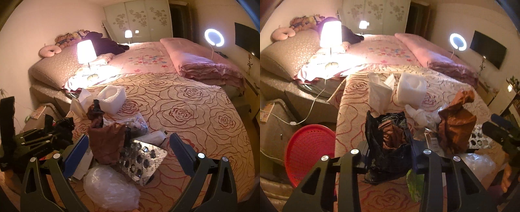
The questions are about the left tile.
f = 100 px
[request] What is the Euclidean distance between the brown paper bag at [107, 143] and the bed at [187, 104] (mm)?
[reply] That's roughly 241 millimetres.
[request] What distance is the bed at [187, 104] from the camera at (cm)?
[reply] I'd estimate 25.9 centimetres.
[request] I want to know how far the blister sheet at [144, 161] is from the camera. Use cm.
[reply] It's 11.9 centimetres away.
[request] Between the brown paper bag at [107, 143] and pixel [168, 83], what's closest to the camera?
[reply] The brown paper bag at [107, 143] is closer.
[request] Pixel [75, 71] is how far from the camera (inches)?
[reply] Roughly 40.1 inches from the viewpoint.
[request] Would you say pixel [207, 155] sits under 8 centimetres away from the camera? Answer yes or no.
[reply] no
